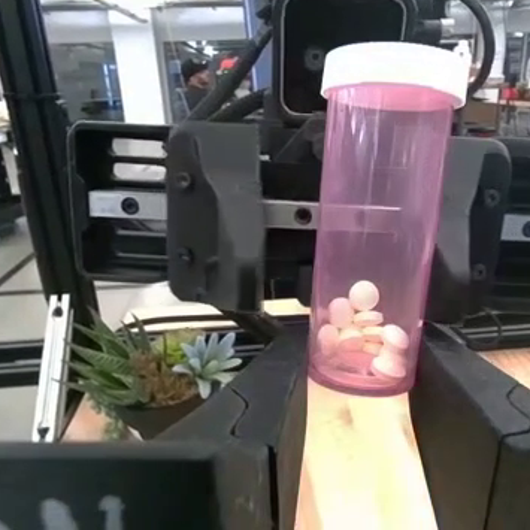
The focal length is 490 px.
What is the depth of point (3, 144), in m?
3.776
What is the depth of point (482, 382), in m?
0.076
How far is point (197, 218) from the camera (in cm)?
14.8
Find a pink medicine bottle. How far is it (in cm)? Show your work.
Location: (394, 82)
Edge pixels: (373, 394), (398, 42)
Span in pixels = √((398 - 373)² + (394 - 42)²) = 353 px
Actual span ≈ 6.4 cm
Distance = focal length · actual span / span in pixels = 490 · 6.4 / 353 = 8.9 cm
